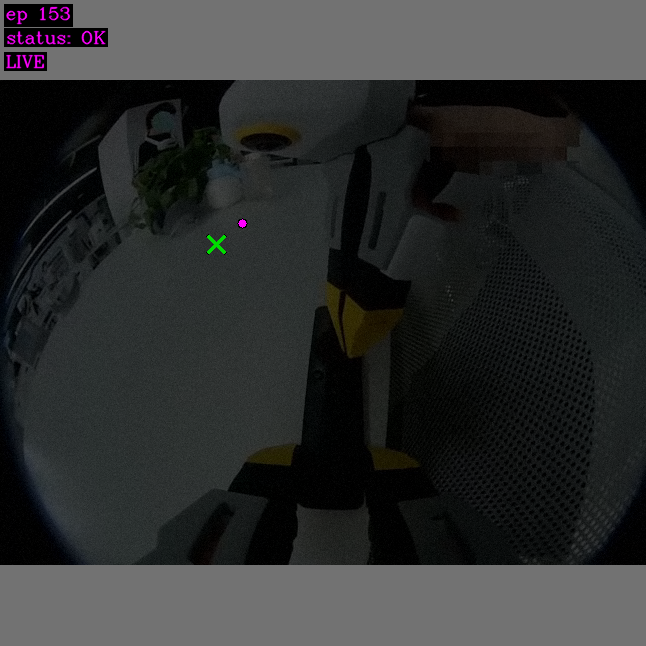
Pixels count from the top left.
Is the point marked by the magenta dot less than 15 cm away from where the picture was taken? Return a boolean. false
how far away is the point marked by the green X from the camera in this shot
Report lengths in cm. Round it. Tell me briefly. The depth is 31 cm.
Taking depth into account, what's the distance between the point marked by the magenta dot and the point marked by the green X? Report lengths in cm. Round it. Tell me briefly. approx 8 cm
